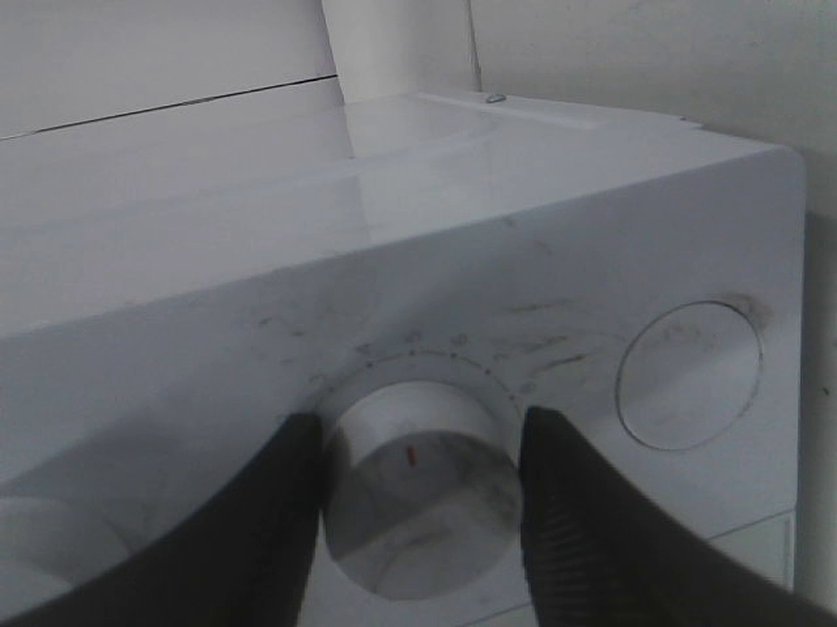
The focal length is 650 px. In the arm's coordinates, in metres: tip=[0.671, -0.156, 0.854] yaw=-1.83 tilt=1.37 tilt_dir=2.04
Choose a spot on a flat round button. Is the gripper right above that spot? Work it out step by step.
Flat round button: pixel (687, 376)
Where the gripper would land: (419, 457)
Gap right in the image ~ -0.005 m (as if seen from straight overhead; perspective puts the point's pixel right of the landing spot)
Gap up in the image ~ -0.016 m (as if seen from straight overhead; perspective puts the point's pixel above the landing spot)
Image right, in the arm's axes = (cos(yaw), sin(yaw)) = (cos(-1.83), sin(-1.83)) = (-0.256, -0.967)
Image up, in the arm's axes = (-sin(yaw), cos(yaw)) = (0.967, -0.256)
Move = gap right * image right + gap up * image up = -0.005 * (-0.256, -0.967) + (-0.016) * (0.967, -0.256) = (-0.014, 0.009) m
New position = tip + move = (0.671, -0.156) + (-0.014, 0.009) = (0.657, -0.147) m
Distance to move = sqrt((-0.014)**2 + 0.009**2) = 0.017 m
Lined up (within 0.02 m)? 0.017 < 0.02, so yes
